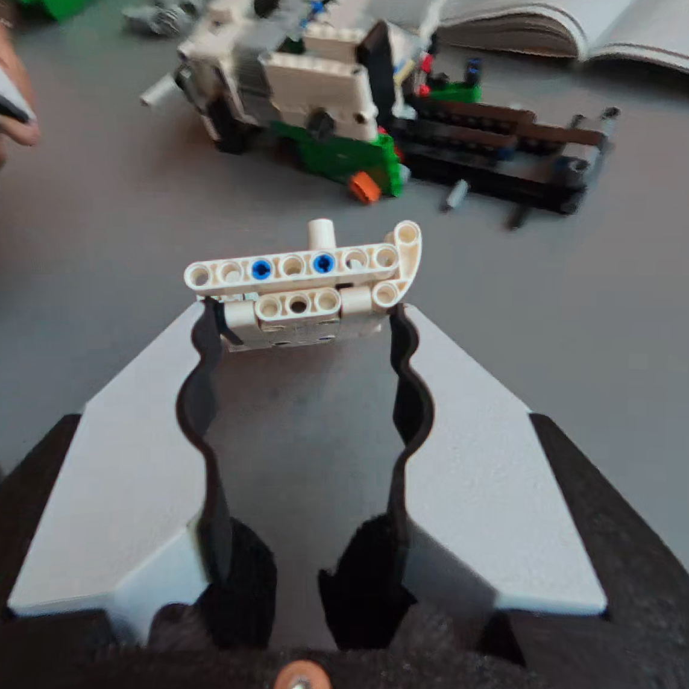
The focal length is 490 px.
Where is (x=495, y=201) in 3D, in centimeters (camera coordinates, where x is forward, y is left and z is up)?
(23.5, -6.9, 6.6)

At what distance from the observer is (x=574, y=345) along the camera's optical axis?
0.631 feet

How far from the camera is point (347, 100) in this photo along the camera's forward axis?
0.21 m

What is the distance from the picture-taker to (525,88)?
10.67 inches

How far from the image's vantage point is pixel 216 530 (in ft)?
0.24

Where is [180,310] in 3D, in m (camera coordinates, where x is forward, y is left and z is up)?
(0.239, 0.084, 0.017)

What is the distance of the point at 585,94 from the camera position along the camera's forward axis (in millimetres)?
259

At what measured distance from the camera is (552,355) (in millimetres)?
192

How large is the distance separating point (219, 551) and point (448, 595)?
0.04m

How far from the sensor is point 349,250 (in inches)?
5.13

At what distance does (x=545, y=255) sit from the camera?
0.706 ft

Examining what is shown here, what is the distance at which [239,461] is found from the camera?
19.2 centimetres

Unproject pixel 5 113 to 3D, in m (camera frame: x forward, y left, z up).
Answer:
(0.149, 0.109, 0.073)
